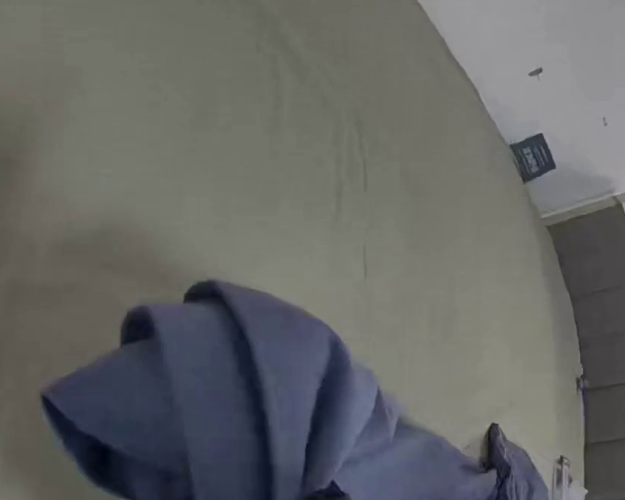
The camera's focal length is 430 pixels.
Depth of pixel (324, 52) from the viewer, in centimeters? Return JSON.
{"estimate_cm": 40.3}
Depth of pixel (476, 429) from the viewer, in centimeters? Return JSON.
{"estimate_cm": 41.4}
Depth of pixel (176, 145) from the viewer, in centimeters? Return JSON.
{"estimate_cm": 22.0}
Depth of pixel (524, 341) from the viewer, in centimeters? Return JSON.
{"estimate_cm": 65.9}
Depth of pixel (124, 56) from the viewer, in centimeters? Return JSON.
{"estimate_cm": 20.9}
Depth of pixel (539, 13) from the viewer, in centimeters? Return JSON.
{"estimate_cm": 90.6}
